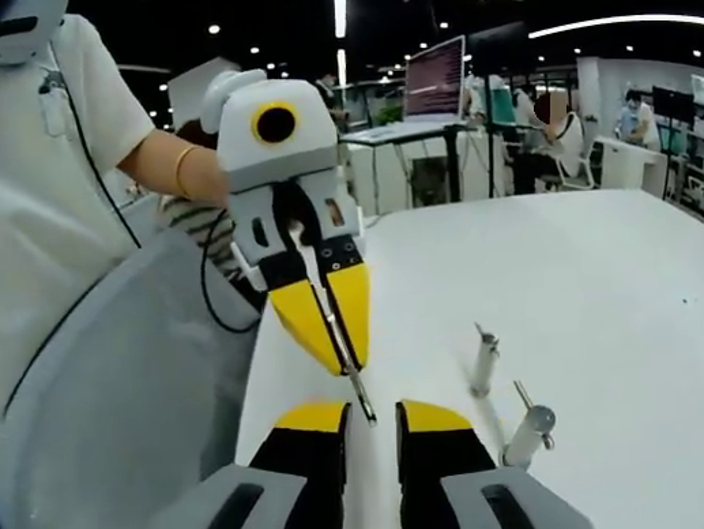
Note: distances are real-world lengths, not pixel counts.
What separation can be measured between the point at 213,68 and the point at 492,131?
13.190 feet

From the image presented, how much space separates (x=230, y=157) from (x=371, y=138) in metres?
0.553

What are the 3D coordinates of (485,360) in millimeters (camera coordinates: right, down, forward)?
(97, 69, 186)

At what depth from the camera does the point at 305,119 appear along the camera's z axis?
0.504ft

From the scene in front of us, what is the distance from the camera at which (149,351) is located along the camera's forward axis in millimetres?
219

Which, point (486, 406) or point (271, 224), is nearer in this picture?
point (271, 224)

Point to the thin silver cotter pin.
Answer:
[360, 394]

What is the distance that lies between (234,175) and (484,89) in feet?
6.538

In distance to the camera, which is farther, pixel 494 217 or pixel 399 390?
pixel 494 217

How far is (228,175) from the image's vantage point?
16.2 cm

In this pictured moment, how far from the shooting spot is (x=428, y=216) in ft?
1.870

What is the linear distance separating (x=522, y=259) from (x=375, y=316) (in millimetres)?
239

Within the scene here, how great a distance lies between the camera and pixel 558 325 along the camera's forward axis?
25.0 cm

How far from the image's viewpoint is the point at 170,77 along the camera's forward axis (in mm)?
3172

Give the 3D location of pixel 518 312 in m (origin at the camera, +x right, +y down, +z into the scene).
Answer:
(0.186, 0.053, 0.283)

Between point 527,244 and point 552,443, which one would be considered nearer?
point 552,443

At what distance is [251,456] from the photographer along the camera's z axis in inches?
7.41

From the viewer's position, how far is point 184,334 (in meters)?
0.269
